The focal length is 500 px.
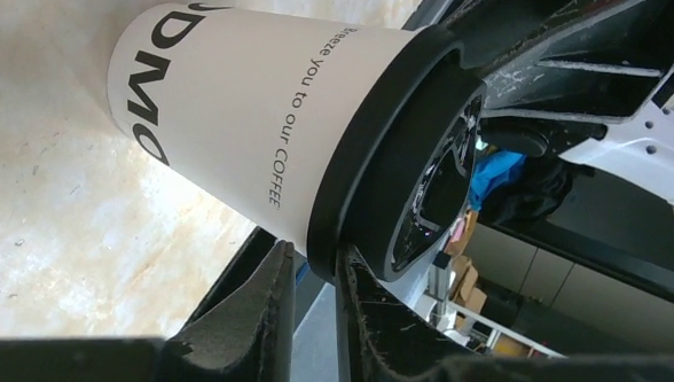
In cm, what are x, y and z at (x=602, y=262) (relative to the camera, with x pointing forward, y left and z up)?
(418.4, -219.1, -58.9)

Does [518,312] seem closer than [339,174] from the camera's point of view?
No

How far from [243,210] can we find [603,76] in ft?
0.491

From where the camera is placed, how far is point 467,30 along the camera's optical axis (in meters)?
0.193

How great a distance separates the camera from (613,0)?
161 millimetres

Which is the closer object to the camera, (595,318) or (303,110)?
(303,110)

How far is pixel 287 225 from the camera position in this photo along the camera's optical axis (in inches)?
5.68

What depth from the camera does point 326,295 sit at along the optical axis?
0.471m

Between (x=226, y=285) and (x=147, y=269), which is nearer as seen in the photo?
(x=147, y=269)

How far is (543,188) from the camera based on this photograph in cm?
86.2

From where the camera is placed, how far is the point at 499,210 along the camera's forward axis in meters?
0.902

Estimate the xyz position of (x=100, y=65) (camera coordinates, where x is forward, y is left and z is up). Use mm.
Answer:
(179, 88, 46)

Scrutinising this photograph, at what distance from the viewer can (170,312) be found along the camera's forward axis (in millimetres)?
276

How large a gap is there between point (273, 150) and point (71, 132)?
0.295ft

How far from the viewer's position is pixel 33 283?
189mm

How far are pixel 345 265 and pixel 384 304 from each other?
2.6 centimetres

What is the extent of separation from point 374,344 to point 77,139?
15.5 cm

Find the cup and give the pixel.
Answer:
(243, 111)
